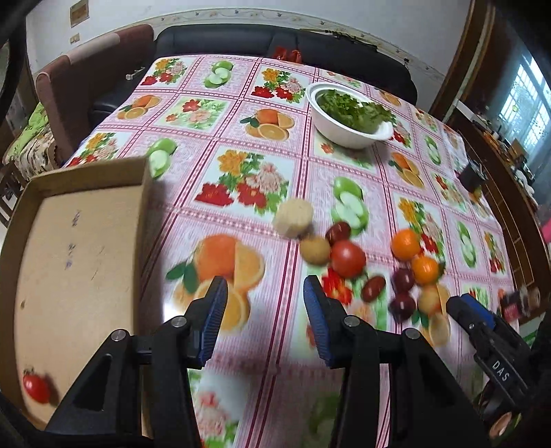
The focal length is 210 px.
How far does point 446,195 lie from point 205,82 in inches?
19.65

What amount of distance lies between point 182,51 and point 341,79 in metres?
1.233

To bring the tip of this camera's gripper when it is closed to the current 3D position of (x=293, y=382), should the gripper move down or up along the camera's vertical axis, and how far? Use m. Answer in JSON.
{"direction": "down", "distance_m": 0.088}

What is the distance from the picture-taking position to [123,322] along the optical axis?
5.21 inches

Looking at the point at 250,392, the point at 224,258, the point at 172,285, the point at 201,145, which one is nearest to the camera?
the point at 250,392

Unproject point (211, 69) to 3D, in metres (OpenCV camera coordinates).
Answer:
(-0.106, -0.310, 0.328)

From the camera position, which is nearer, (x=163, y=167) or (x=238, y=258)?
(x=238, y=258)

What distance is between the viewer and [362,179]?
0.851 feet

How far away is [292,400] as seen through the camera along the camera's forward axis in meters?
0.123

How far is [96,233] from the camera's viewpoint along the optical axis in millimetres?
167

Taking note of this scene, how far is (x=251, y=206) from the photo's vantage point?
216 millimetres

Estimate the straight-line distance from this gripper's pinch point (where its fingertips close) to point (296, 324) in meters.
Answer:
0.060

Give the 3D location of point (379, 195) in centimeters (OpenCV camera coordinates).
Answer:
(15.1, -4.0, 24.9)

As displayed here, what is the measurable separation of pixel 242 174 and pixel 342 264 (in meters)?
0.145

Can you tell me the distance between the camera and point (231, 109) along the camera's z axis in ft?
1.009

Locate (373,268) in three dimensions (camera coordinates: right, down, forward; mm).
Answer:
(112, 44, 195)

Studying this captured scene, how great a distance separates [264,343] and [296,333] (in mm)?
27

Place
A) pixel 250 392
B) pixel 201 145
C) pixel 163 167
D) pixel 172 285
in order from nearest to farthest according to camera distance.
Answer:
pixel 250 392 < pixel 172 285 < pixel 163 167 < pixel 201 145

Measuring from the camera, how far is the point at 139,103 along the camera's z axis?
0.981 ft

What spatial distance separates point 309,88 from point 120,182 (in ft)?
0.956

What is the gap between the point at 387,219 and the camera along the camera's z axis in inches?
9.10

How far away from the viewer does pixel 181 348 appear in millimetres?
64

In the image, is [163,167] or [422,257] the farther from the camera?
[163,167]

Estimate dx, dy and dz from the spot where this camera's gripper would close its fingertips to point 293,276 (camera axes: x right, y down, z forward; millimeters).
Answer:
(25, 10, 52)

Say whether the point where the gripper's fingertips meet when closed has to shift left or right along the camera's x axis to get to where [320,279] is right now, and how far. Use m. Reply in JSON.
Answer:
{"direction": "right", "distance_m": 0.051}

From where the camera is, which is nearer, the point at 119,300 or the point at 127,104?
the point at 119,300

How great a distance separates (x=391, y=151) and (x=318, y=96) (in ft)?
0.534
